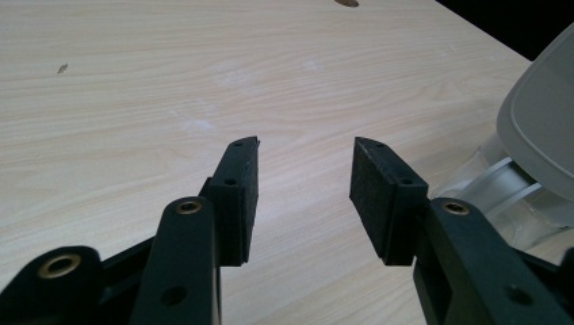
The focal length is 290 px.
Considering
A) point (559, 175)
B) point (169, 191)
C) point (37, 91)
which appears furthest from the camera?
point (37, 91)

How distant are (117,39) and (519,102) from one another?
1.184 feet

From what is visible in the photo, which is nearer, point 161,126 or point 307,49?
point 161,126

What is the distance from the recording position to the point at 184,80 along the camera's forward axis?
0.295 metres

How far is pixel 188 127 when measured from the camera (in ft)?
0.837

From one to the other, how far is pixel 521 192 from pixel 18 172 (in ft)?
1.037

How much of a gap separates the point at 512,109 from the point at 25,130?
0.327 metres

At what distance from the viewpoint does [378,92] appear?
1.155ft

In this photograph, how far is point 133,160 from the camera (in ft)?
0.732

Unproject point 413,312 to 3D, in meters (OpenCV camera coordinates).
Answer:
(0.084, 0.099, 0.192)

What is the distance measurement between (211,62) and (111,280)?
0.967 feet

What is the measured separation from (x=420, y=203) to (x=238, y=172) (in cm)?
5.2

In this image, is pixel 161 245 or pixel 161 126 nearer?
pixel 161 245

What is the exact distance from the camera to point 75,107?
0.244 m

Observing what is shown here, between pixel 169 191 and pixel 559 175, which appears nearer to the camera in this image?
pixel 559 175

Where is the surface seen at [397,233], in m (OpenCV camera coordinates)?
(0.032, 0.020, 0.083)

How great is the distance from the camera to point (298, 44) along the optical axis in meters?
0.390

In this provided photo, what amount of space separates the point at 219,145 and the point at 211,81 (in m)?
0.089

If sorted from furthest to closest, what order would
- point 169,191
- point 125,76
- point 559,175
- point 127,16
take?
point 127,16 > point 125,76 > point 169,191 > point 559,175

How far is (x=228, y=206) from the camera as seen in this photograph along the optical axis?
0.264 ft

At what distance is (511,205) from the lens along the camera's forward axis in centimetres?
16.5

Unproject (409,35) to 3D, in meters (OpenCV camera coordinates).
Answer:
(0.206, -0.209, 0.484)

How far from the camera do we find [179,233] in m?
0.065
